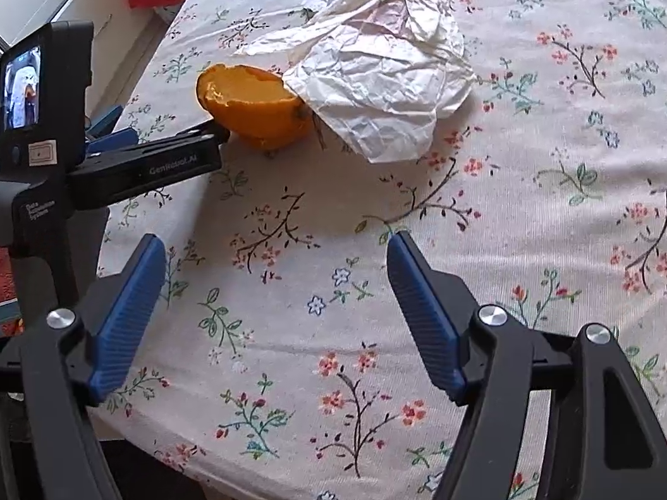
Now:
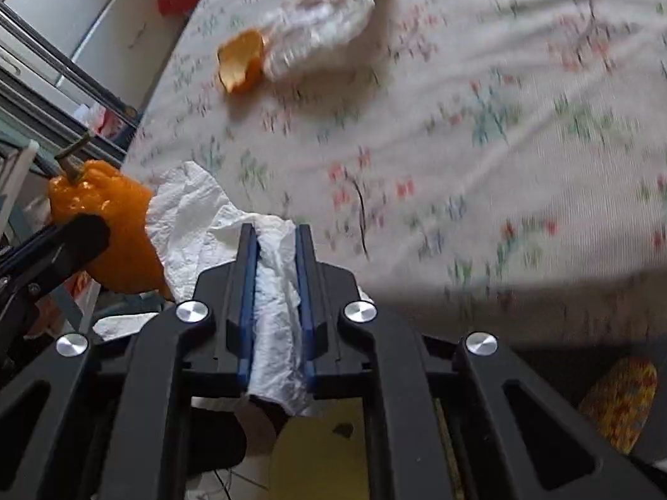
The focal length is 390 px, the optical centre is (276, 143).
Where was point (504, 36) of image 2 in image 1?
[565, 217]
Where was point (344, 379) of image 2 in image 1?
on the gripper
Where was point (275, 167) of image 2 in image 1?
[251, 328]
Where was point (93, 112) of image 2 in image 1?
hidden
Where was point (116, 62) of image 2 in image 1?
hidden
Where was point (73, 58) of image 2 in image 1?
hidden
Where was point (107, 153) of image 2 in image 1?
hidden
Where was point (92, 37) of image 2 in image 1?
hidden
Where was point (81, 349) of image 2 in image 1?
on the gripper
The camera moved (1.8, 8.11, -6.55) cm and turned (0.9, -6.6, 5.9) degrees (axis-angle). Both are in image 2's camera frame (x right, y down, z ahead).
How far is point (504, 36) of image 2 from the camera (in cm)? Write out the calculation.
In image 1: (565, 217)
Lens distortion: too large to triangulate
Estimated depth: about 18.4 cm
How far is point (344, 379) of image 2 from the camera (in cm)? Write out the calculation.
In image 1: it moves with the camera, so can't triangulate
Estimated depth: about 6.6 cm
